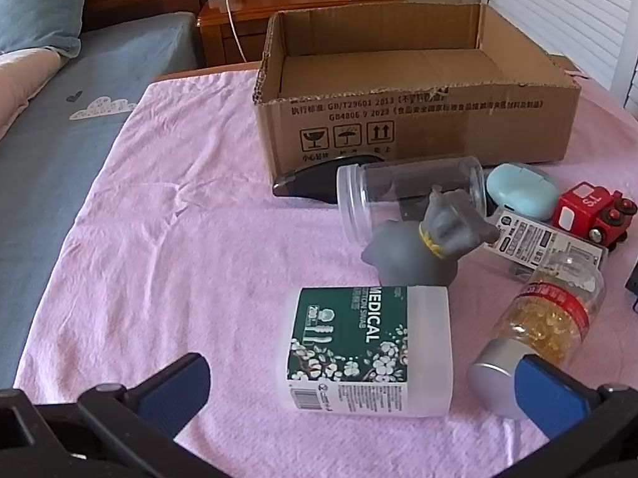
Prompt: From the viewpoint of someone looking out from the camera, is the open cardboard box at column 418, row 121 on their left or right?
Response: right

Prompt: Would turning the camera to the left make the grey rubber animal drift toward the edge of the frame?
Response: yes

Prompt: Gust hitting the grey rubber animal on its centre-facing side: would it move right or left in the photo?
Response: right

